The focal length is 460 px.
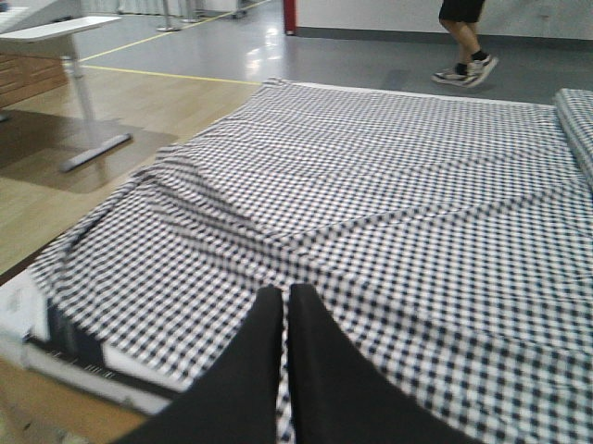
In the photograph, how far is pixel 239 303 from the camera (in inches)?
29.21

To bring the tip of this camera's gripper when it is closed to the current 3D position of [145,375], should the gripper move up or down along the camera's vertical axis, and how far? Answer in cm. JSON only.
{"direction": "down", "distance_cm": 21.4}

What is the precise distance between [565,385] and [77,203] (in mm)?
1978

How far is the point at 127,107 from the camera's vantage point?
323.8 centimetres

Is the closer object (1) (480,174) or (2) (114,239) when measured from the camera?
(2) (114,239)

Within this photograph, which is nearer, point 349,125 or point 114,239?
point 114,239

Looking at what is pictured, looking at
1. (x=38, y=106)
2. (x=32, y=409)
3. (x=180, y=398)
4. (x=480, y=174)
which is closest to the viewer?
(x=180, y=398)

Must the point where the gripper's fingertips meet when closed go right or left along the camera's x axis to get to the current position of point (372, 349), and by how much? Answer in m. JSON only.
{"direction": "right", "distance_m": 0.120}

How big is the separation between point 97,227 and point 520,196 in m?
0.909

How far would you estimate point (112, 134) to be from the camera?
279.0 cm

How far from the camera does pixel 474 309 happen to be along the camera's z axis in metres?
0.728

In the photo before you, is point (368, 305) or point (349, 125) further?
point (349, 125)

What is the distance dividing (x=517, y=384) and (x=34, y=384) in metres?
0.758

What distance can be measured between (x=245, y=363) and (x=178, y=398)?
1.4cm

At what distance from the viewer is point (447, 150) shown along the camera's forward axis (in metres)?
1.245

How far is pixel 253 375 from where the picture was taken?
0.075m

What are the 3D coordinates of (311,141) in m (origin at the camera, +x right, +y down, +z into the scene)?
(0.067, -0.179, 1.326)

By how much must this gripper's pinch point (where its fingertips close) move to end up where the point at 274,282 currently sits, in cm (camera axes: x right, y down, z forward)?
(-2.4, 10.3, 65.1)

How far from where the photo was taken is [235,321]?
0.710 m

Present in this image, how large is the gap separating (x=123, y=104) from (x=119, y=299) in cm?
283.5

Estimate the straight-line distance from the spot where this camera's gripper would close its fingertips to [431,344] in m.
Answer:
0.604

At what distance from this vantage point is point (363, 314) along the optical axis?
709 millimetres

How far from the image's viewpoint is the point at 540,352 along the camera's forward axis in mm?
639

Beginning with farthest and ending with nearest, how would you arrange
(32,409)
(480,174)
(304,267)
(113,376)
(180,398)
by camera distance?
(480,174), (32,409), (304,267), (113,376), (180,398)

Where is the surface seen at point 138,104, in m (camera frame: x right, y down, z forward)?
(-1.080, -0.717, 3.294)

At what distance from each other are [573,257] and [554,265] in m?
0.045

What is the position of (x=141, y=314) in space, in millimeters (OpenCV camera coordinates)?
(-236, 177, 734)
